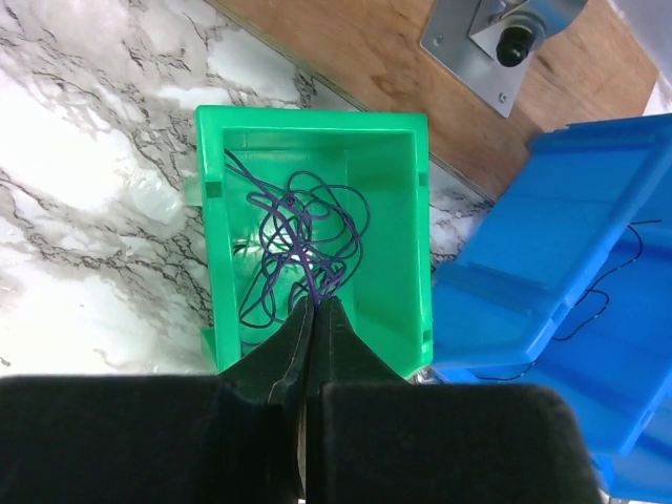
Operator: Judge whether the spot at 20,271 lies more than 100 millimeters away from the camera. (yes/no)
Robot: yes
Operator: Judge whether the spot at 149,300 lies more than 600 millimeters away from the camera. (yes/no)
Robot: no
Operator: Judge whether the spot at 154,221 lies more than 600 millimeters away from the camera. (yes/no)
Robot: no
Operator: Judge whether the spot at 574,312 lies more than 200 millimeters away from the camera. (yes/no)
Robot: yes
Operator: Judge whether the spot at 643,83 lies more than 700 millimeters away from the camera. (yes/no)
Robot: no
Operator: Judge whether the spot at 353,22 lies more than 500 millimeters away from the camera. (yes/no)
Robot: no
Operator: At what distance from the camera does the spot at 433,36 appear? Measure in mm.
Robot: The spot at 433,36 sits about 291 millimeters away.
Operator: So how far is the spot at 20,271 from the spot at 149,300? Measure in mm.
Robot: Roughly 65 millimeters.
